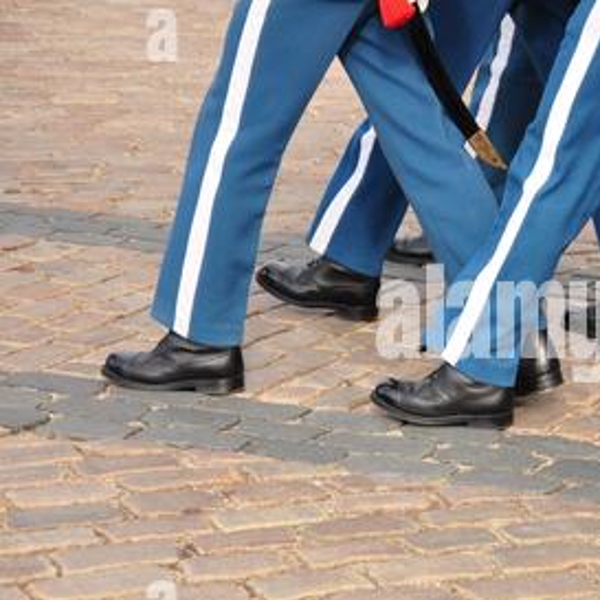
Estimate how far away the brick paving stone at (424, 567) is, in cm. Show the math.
Edge pixels: (367, 574), (496, 565)
Real size ≈ 24.1 cm
Size in pixels = sqrt((496 - 367)^2 + (574 - 565)^2) = 129 px
Focal length ≈ 5100 px
Depth = focal length * real size / size in pixels = 5100 * 24.1 / 129 = 952.8 cm
